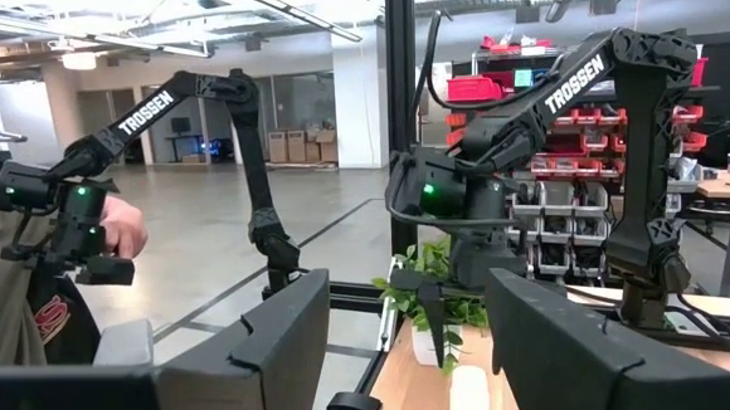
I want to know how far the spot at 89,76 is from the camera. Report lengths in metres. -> 5.332 m
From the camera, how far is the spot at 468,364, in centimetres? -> 54.6 cm
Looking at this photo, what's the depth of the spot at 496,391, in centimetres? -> 49.1 cm
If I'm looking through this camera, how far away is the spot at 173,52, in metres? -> 5.531 m
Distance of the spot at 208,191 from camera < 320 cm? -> no
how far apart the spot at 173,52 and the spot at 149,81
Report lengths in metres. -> 0.509 m
